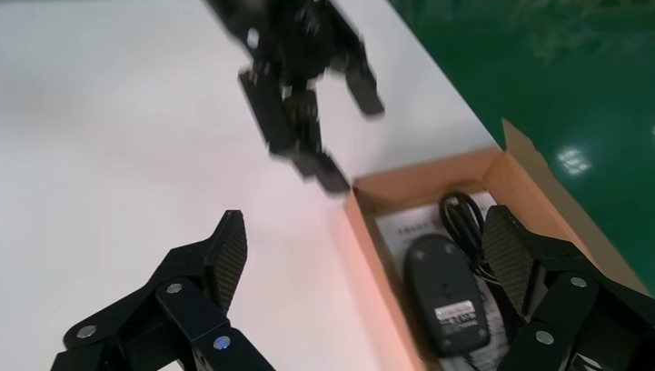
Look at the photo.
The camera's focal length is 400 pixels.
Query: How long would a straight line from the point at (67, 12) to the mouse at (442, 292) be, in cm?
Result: The estimated distance from the mouse at (442, 292) to the point at (67, 12) is 58.4 centimeters.
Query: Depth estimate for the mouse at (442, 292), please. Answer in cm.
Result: From the viewpoint of this photo, the mouse at (442, 292) is 36.7 centimeters away.
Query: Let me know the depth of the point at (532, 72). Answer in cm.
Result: The distance from the camera to the point at (532, 72) is 194.5 centimeters.
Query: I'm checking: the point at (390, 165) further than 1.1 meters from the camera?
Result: no
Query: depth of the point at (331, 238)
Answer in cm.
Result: Relative to the camera, the point at (331, 238) sits at a depth of 40.0 centimeters.
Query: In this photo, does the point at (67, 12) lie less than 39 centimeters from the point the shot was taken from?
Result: no
